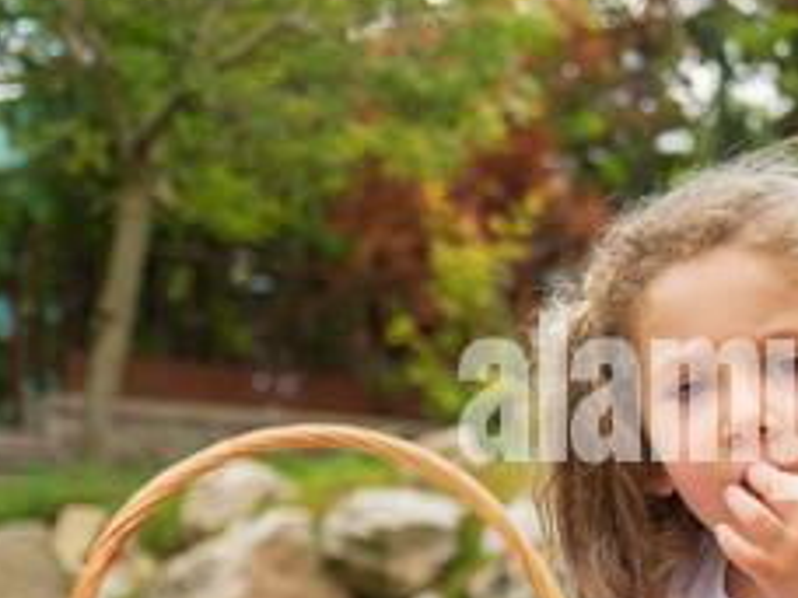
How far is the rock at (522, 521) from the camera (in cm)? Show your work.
Edges: (482, 535), (543, 534)
Real span: about 9.4 cm
Span in pixels = sqrt((543 - 482)^2 + (535 - 534)^2) = 61 px
Focal length: about 2050 px
Distance = focal length * real span / span in pixels = 2050 * 9.4 / 61 = 315.9 cm
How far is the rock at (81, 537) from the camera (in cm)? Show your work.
Edges: (104, 507), (66, 572)
Real span: about 13.7 cm
Span in pixels = sqrt((104 - 66)^2 + (572 - 507)^2) = 75 px
Distance = focal length * real span / span in pixels = 2050 * 13.7 / 75 = 374.5 cm
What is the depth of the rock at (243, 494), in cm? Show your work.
Edges: (179, 522), (283, 474)
Real span: about 19.9 cm
Span in pixels = sqrt((283 - 179)^2 + (522 - 474)^2) = 115 px
Distance = focal length * real span / span in pixels = 2050 * 19.9 / 115 = 354.7 cm
